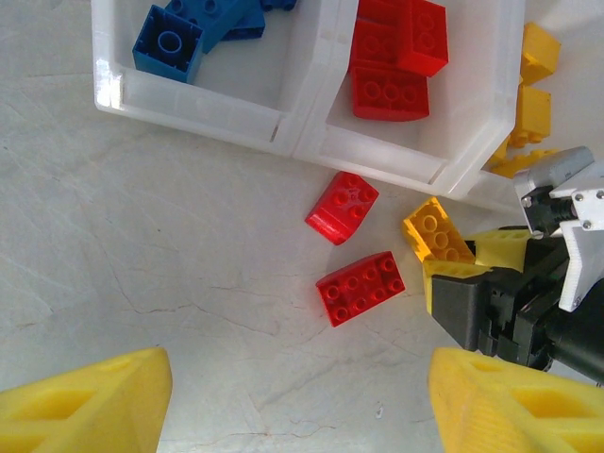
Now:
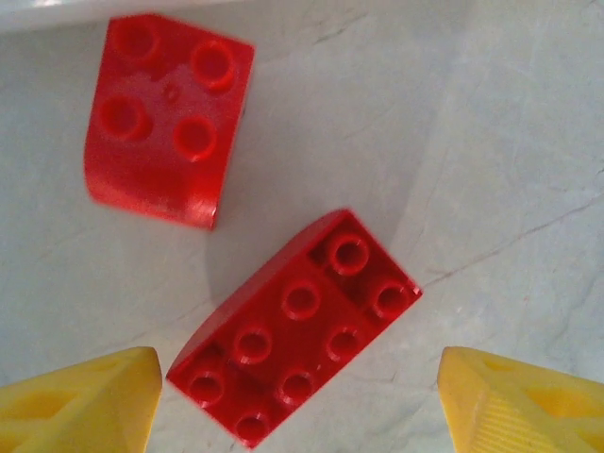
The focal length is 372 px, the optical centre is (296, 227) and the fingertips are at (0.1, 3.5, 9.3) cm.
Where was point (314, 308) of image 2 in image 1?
[373, 278]
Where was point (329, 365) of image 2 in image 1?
[372, 301]
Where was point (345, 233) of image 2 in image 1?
[389, 257]
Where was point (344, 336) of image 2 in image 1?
[380, 291]
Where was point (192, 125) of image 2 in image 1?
[359, 208]
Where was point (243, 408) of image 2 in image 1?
[340, 305]
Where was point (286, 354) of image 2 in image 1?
[360, 291]
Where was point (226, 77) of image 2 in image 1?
[372, 199]
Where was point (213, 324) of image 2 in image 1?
[337, 273]
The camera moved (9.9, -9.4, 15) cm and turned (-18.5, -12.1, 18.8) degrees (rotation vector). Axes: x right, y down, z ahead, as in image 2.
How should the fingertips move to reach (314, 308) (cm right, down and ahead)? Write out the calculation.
In image 1: (373, 278)
Lens distortion: small
With the camera's turn undone = (373, 278) rotated by (18.5, 12.1, -18.8) degrees = (455, 113)
Disparity in y = 113 - 308 = -195 px
Pixels from centre = 113 - 227 = -114 px
Depth = (focal length * move down - pixels from centre * move ahead) / disparity = (372 * (-9.4) - (-114) * 15) / (-195) = (-3496.8 - (-1710)) / (-195) = -1786.8 / (-195) = 9.2 cm
Right of the camera = (x - centre x) * depth / focal length = (314 - 296) * 9.2 / 372 = 0.4 cm
Down from the camera = (y - centre y) * depth / focal length = (308 - 227) * 9.2 / 372 = 2.0 cm
Offset = (right, down, depth) - fingertips = (0.4, 2.0, 9.2) - (0.1, 3.5, 9.3) = (0.3, -1.5, -0.1) cm
Would closing now pinch that exact spot? maybe
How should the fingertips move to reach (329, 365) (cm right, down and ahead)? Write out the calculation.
In image 1: (372, 301)
Lens distortion: small
With the camera's turn undone = (372, 301) rotated by (18.5, 12.1, -18.8) degrees = (459, 138)
Disparity in y = 138 - 365 = -227 px
Pixels from centre = 138 - 227 = -89 px
Depth = (focal length * move down - pixels from centre * move ahead) / disparity = (372 * (-9.4) - (-89) * 15) / (-227) = (-3496.8 - (-1335)) / (-227) = -2161.8 / (-227) = 9.5 cm
Right of the camera = (x - centre x) * depth / focal length = (329 - 296) * 9.5 / 372 = 0.8 cm
Down from the camera = (y - centre y) * depth / focal length = (365 - 227) * 9.5 / 372 = 3.5 cm
Offset = (right, down, depth) - fingertips = (0.8, 3.5, 9.5) - (0.1, 3.5, 9.3) = (0.7, 0.0, 0.2) cm
Would closing now pinch that exact spot? yes
